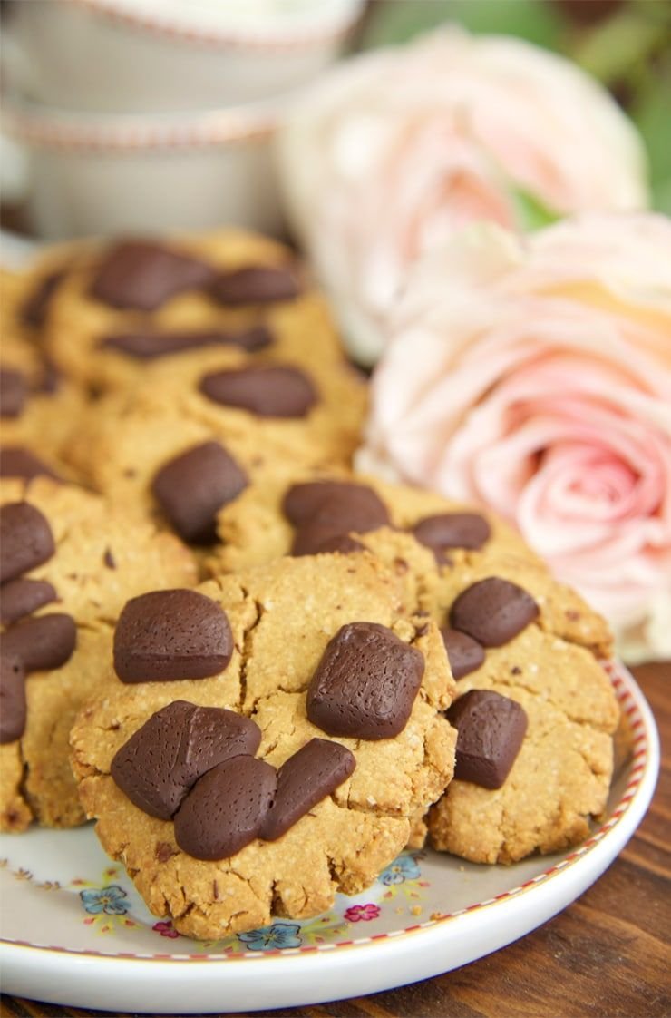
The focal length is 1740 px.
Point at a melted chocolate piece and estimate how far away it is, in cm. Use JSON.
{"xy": [183, 341], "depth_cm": 45.1}
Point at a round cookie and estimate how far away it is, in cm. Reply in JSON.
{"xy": [285, 714], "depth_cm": 31.7}
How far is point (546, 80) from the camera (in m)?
0.513
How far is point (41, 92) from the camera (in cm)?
58.6
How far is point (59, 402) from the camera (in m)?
0.441
